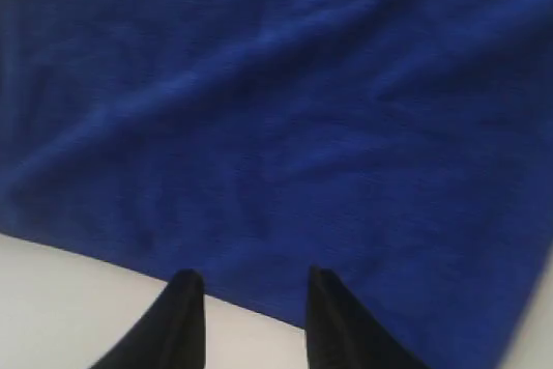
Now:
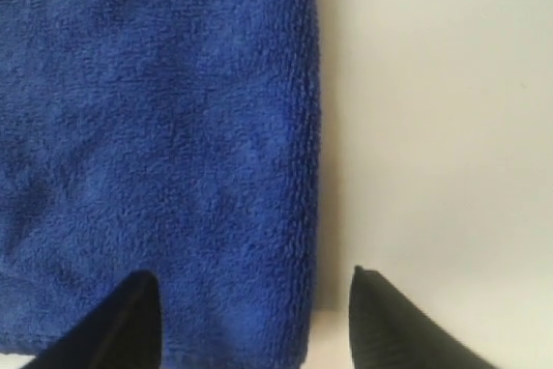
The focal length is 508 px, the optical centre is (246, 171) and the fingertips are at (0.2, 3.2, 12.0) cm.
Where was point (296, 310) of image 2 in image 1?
[493, 362]
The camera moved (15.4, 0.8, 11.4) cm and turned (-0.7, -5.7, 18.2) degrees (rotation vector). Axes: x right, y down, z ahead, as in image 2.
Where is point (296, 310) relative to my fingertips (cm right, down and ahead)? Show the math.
Match in image 1: (493, 362)
Lens distortion: small
Without the rotation = (493, 362) rotated by (0.7, 5.7, -18.2) degrees = (608, 267)
Shift in x = 608 − 296 = 312 px
Pixels from centre = 608 − 246 = 362 px
Depth = (focal length × move right − pixels from centre × move ahead) ÷ shift = (508 × 15.4 − 362 × 11.4) ÷ 312 = (7823.2 − 4126.8) ÷ 312 = 3696.4 ÷ 312 = 11.8 cm
Right of the camera = (x − centre x) × depth ÷ focal length = (296 − 246) × 11.8 ÷ 508 = 1.2 cm
Down from the camera = (y − centre y) × depth ÷ focal length = (310 − 171) × 11.8 ÷ 508 = 3.2 cm
From the fingertips = (right, down, depth) − fingertips = (1.2, 3.2, 11.8) − (0.2, 3.2, 12.0) = (1.0, 0.0, -0.2) cm
Between the fingers? yes
